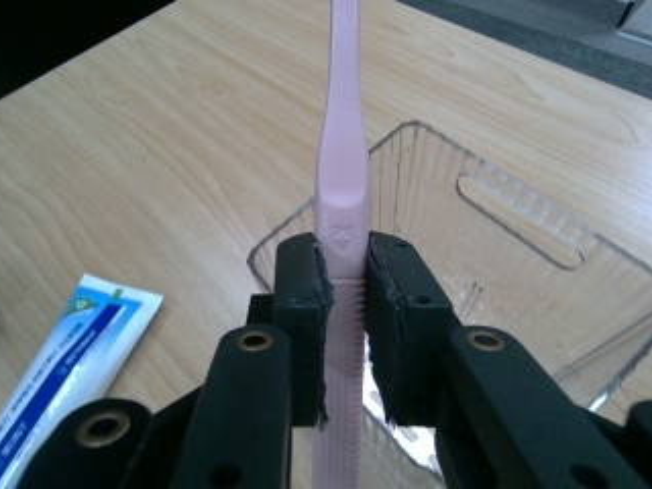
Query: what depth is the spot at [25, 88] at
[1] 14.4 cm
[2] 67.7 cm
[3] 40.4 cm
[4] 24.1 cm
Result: 3
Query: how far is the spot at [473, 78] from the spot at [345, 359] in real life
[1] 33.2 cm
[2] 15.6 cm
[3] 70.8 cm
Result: 1
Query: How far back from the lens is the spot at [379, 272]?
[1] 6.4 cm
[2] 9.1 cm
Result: 2
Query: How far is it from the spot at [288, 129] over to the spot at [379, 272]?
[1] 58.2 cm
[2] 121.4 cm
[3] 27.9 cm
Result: 3
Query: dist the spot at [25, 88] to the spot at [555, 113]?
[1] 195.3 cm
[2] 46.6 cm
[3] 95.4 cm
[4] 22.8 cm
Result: 2
